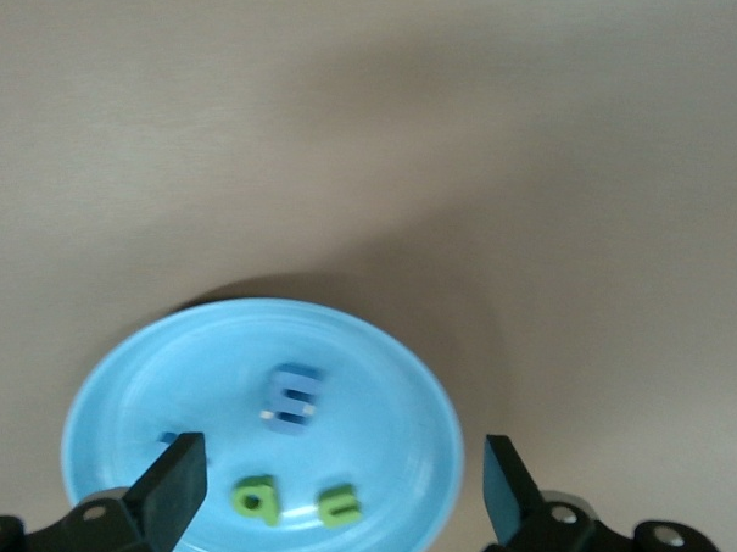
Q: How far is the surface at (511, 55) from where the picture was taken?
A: approximately 20.9 cm
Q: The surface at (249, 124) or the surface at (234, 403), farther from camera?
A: the surface at (234, 403)
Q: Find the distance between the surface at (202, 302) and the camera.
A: approximately 23.5 cm
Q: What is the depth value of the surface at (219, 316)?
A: approximately 22.4 cm
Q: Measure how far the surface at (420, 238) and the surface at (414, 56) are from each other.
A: approximately 8.2 cm
